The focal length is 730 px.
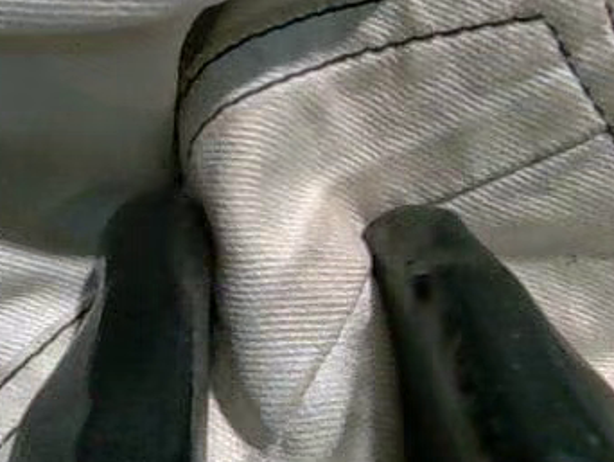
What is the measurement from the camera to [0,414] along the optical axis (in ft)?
0.298

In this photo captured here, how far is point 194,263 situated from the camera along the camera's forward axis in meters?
0.084

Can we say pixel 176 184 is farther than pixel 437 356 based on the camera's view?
Yes

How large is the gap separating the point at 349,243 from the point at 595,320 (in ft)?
0.122

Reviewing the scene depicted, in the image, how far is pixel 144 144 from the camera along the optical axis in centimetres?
9.4

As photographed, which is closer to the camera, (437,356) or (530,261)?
(437,356)

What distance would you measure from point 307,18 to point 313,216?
0.080ft

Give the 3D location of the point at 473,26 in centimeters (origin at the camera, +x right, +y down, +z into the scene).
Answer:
(1.9, -2.4, 8.5)

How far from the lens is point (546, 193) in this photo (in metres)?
0.093

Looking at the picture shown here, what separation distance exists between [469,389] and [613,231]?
42 millimetres

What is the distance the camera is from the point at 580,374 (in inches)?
2.74

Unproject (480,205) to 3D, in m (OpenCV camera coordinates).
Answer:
(0.022, -0.003, 0.096)

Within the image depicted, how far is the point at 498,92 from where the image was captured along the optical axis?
89 millimetres

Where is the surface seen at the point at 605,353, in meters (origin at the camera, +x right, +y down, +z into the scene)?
(0.041, 0.017, 0.106)

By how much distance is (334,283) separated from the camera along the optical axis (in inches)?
3.52

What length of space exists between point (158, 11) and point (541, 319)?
0.165 feet

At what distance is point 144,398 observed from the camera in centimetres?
6.1

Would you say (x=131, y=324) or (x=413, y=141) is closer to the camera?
(x=131, y=324)

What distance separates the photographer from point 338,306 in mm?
88

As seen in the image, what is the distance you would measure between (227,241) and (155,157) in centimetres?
1.8

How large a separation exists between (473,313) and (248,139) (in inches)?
1.26
